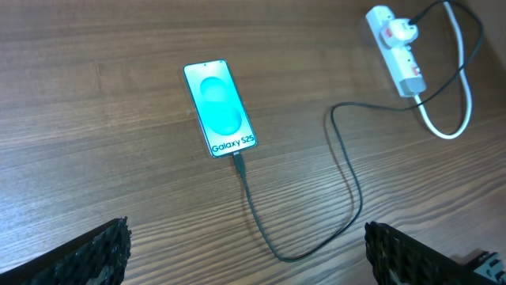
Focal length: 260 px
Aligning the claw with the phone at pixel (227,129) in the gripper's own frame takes 37mm left and 71mm down.
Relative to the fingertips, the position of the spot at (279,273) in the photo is lower.
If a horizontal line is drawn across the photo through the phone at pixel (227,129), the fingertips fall below it.
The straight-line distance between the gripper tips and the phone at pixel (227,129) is 278mm.
